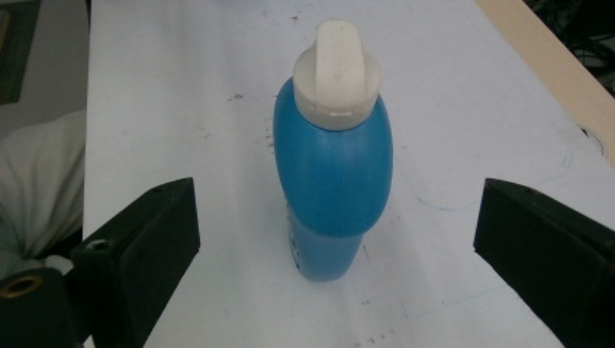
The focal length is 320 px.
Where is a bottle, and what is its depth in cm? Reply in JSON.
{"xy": [331, 128], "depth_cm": 12.0}
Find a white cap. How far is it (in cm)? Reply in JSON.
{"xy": [335, 74], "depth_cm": 10.7}
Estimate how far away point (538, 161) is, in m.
0.311
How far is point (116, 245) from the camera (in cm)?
6.2
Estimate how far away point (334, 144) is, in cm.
12.2
